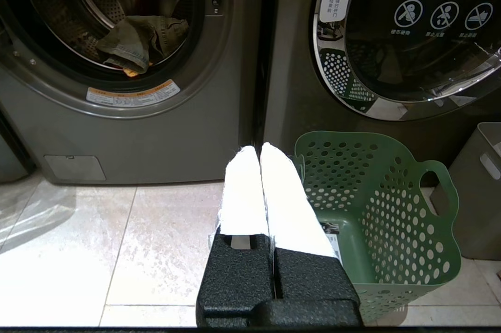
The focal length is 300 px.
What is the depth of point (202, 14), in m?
0.661
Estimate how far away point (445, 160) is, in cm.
89.1
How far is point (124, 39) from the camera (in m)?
0.773
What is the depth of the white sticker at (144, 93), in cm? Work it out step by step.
Real size ≈ 24.6 cm
Edge pixels: (87, 99), (180, 90)
Size in the image = √((180 - 87)² + (99 - 90)²) = 93 px
Distance = focal length · real size / size in the image = 300 · 24.6 / 93 = 79.4 cm
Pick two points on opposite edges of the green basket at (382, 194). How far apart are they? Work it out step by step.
Real size ≈ 37.6 cm
Edge pixels: (354, 133), (427, 292)
Size in the image = √((427 - 354)² + (292 - 133)²) = 175 px
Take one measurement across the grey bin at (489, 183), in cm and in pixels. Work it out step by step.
Real size ≈ 38.1 cm
Edge pixels: (489, 122), (489, 259)
Size in the image = 259 - 122 = 137 px
